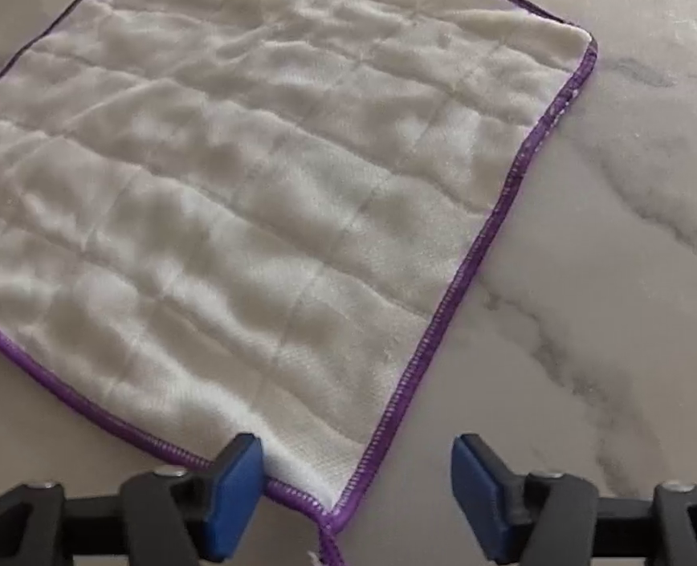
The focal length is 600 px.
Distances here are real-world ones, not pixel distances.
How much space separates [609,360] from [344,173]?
4.90 inches

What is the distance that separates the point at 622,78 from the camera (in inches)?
10.29

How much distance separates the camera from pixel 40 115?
0.893ft

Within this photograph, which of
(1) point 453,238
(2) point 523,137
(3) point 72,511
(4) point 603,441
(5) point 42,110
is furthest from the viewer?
(5) point 42,110

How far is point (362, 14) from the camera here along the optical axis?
289 millimetres

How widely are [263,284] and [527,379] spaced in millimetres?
98

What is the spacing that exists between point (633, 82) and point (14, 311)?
0.30 meters

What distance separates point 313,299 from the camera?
211 mm

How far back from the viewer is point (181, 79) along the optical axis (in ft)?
0.90

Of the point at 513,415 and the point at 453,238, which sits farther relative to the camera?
the point at 453,238

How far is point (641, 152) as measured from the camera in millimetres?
238

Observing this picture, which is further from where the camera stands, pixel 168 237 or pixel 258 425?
pixel 168 237

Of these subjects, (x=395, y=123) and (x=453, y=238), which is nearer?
(x=453, y=238)

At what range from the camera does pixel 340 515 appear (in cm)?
17.3

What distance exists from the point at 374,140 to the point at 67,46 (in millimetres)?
197

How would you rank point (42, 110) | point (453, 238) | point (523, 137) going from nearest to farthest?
point (453, 238)
point (523, 137)
point (42, 110)

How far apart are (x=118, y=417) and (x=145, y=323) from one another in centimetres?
3.6

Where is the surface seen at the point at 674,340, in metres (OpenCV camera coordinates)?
(0.120, 0.020, 0.196)

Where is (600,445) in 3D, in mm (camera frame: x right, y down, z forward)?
(83, 54, 180)

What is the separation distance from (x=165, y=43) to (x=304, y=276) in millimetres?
167

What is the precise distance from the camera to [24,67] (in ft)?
0.96

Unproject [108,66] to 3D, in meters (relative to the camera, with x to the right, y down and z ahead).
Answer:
(-0.129, -0.116, 0.287)

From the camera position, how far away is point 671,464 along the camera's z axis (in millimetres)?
175
